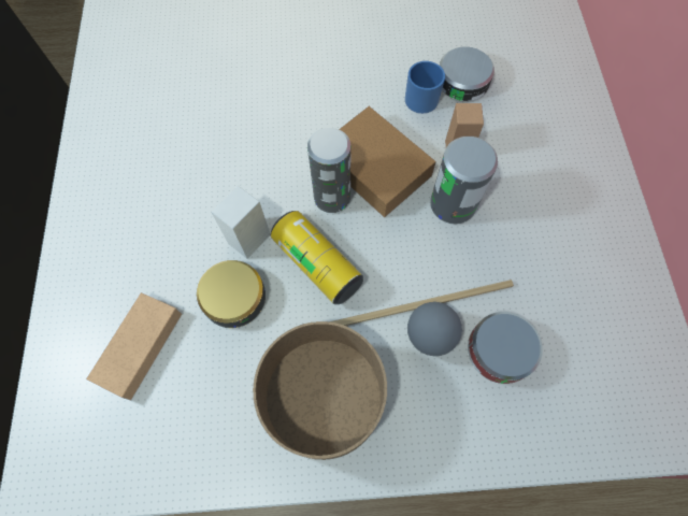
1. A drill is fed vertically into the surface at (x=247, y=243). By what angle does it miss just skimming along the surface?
approx. 0 degrees
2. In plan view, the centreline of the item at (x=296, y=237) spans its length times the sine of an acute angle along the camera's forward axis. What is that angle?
approx. 48 degrees
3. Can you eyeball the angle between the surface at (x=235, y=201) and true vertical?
approx. 90 degrees
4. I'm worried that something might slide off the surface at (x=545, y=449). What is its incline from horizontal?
approx. 0 degrees
